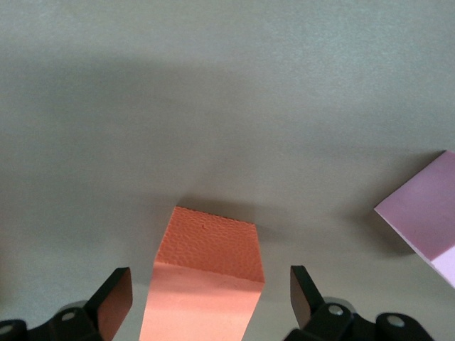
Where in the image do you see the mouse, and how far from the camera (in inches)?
I'd need a view that shows the mouse, and this one doesn't.
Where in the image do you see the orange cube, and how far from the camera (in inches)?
column 205, row 277, 5.7 inches
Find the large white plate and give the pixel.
There isn't a large white plate in this view.
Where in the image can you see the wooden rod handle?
This photo doesn't show any wooden rod handle.
